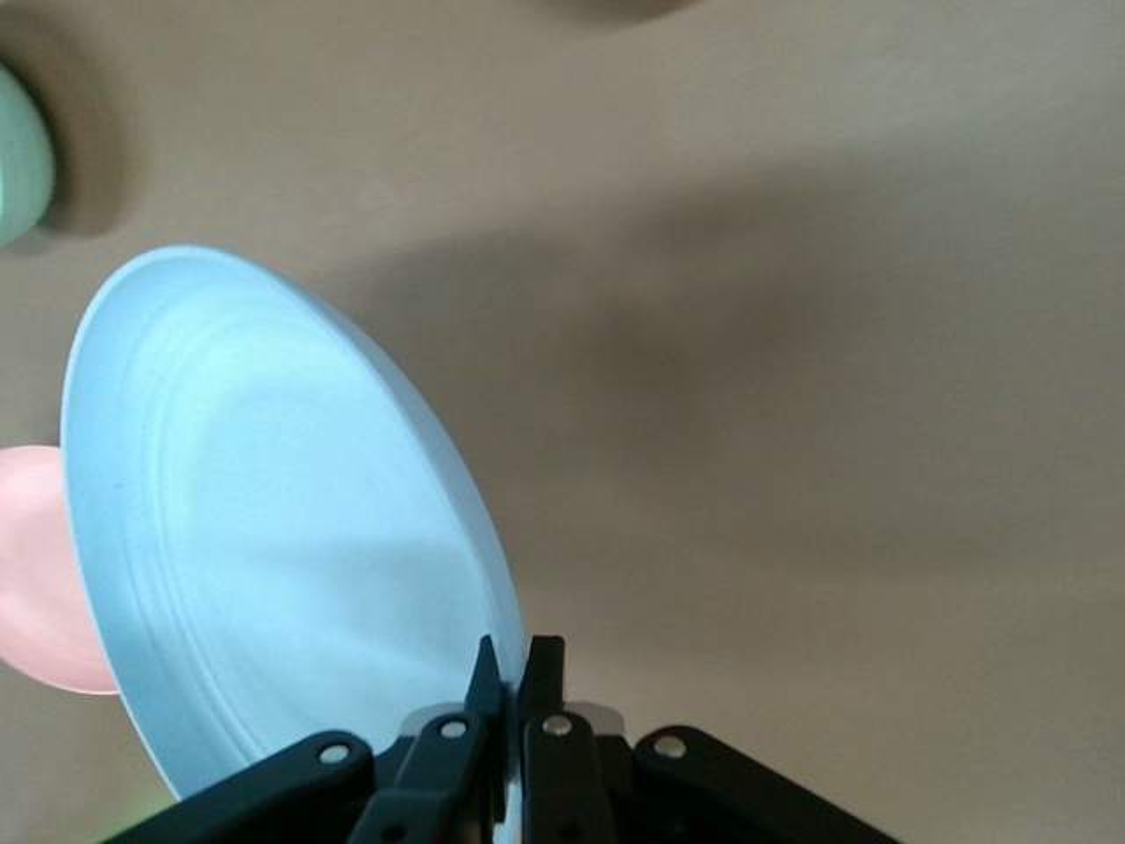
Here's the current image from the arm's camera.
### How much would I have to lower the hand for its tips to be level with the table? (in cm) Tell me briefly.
The tool tip's height over the table is 21.8 centimetres.

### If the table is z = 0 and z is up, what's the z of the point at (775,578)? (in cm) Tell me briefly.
Relative to the table, the height of the point at (775,578) is 0.0 centimetres.

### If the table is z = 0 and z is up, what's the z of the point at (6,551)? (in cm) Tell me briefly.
Relative to the table, the height of the point at (6,551) is 6.7 centimetres.

